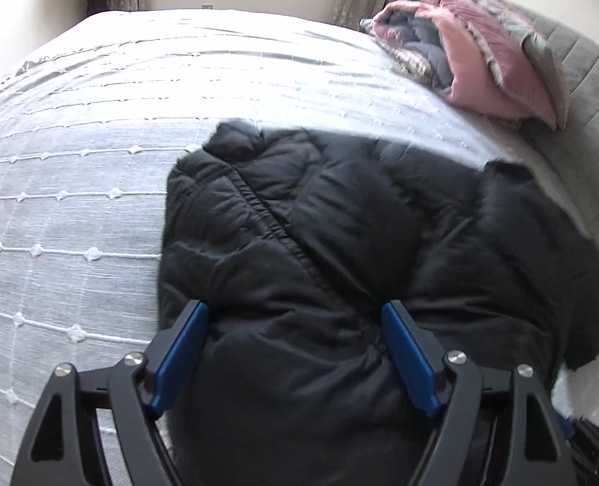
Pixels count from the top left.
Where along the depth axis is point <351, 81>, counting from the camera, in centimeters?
Approx. 50.2 centimeters.
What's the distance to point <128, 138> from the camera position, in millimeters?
Approx. 255 millimeters.
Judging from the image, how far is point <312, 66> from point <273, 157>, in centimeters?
Approx. 47.2 centimeters.
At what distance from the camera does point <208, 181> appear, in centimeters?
Approx. 15.8 centimeters.
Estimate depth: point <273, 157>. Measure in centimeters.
Approx. 17.2 centimeters.
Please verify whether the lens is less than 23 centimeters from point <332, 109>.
Nope.
